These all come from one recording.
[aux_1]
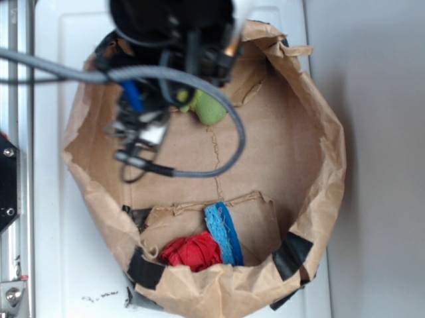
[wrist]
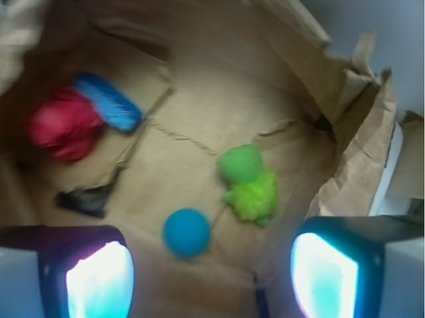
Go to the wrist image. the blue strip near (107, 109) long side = 0.07 metres.
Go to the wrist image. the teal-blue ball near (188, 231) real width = 0.04 metres.
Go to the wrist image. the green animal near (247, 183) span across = 0.04 metres.
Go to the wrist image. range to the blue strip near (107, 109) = 0.19 metres.
